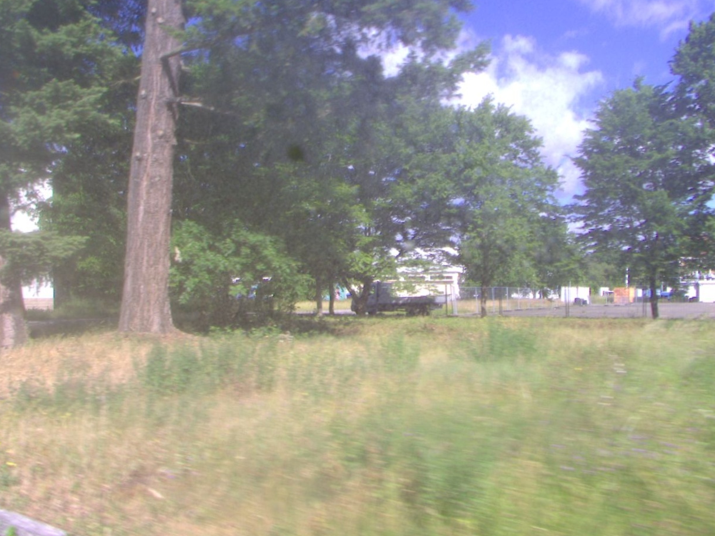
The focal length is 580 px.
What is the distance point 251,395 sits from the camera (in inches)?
290

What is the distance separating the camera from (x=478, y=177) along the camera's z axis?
934 inches

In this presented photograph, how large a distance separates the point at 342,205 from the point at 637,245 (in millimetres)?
12210

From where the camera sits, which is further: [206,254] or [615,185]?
[615,185]

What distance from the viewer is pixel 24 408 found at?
228 inches

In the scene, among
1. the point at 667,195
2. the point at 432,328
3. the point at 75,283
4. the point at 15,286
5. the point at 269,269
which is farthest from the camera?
the point at 75,283

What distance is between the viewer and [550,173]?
23787 millimetres

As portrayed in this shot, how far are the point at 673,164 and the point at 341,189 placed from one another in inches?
512

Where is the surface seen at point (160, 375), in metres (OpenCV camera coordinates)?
(-2.47, 1.30, 7.21)

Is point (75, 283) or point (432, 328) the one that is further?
point (75, 283)

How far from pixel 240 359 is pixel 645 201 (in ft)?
61.5

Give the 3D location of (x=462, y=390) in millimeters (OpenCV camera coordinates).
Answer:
(1232, 1384, 6723)

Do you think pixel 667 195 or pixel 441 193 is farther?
pixel 441 193

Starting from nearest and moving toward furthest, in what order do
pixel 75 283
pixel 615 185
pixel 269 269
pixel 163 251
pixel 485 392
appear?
pixel 485 392 < pixel 163 251 < pixel 269 269 < pixel 615 185 < pixel 75 283

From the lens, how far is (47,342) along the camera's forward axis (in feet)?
34.4

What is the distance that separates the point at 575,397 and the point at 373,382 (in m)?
2.56

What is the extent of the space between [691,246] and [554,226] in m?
7.69

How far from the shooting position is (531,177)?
27.3 metres

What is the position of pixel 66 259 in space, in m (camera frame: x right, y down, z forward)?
(-5.41, -0.14, 10.80)

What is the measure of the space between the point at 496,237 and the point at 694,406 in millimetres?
19833

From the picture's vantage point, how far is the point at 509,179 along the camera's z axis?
2817 cm

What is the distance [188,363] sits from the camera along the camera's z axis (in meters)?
7.51

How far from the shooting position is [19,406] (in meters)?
5.83
